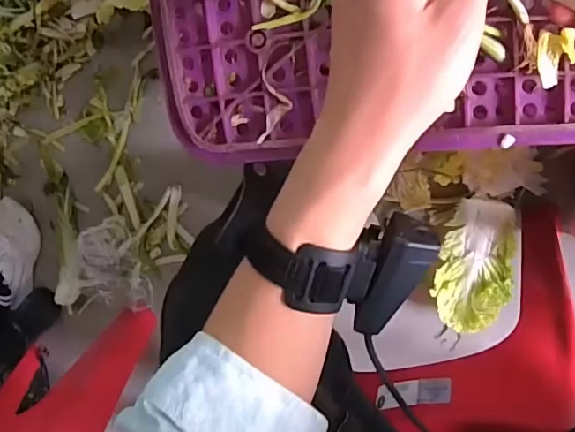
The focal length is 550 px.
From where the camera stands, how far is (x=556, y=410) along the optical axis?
0.455 meters

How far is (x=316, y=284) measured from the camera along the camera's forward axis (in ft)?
0.882

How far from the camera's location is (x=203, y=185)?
3.065 ft

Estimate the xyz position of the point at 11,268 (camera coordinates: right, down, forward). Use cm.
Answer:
(-59.4, 10.9, 104.3)

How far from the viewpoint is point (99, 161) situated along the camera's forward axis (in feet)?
3.151

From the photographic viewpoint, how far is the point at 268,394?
0.939ft

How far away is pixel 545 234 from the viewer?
716 mm

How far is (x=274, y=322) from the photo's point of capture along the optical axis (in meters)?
0.281

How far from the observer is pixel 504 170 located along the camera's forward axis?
2.451 ft

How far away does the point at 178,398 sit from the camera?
0.278m

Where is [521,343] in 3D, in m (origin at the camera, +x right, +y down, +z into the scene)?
(0.245, 0.138, 0.529)
